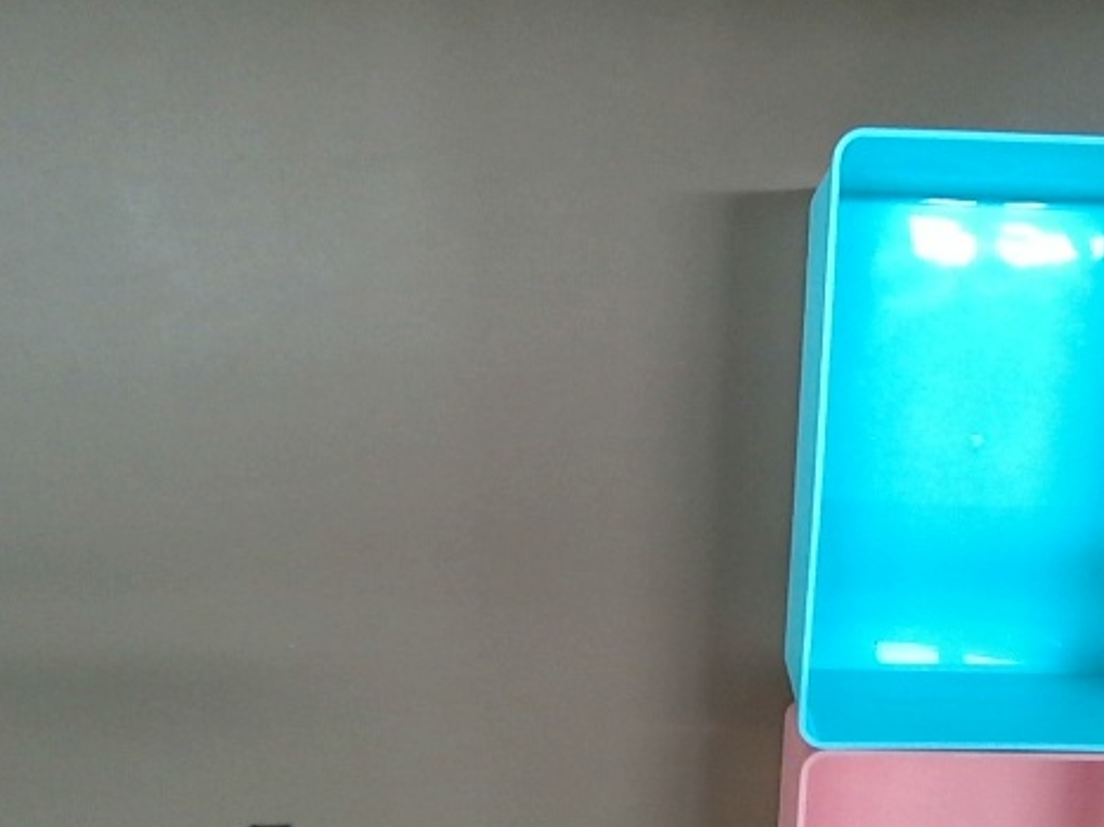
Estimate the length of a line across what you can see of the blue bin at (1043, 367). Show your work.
Actual size ≈ 31.8 cm
Opposite edges: (1032, 747), (1066, 138)
Size in the image = sqrt((1066 - 1032)^2 + (747 - 138)^2) = 610 px
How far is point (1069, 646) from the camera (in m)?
0.593
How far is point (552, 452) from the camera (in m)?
0.568
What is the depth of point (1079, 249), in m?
0.550
